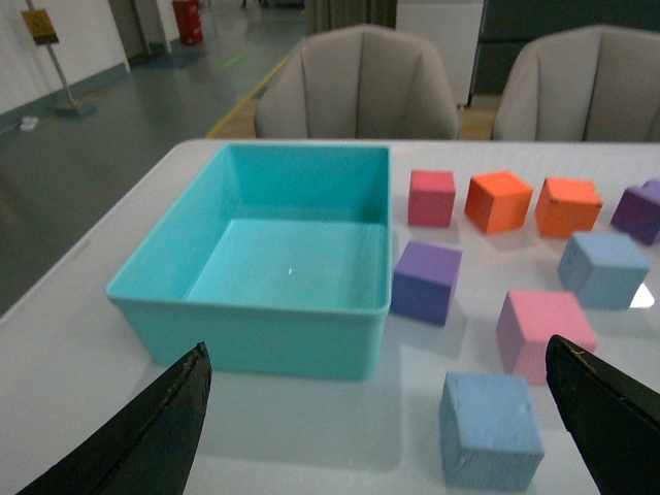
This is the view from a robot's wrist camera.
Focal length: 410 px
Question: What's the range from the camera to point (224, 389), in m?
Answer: 0.385 meters

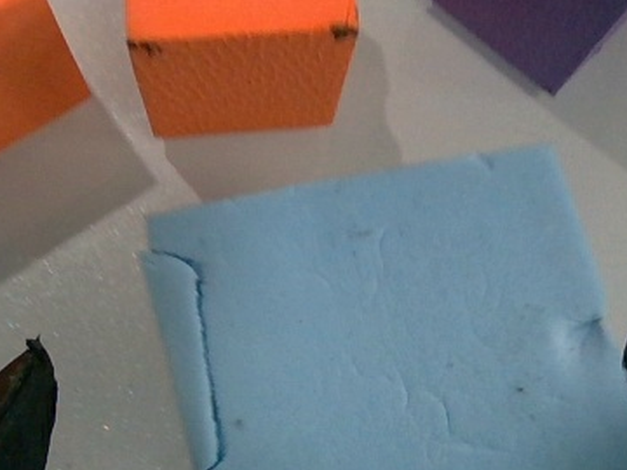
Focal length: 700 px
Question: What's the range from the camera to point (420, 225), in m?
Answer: 0.095 meters

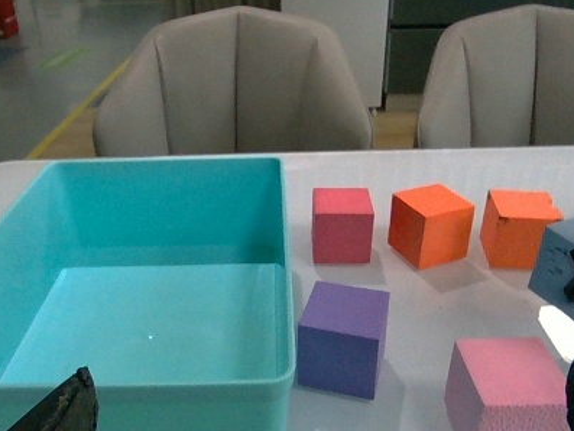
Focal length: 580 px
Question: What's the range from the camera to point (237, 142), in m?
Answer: 1.095 meters

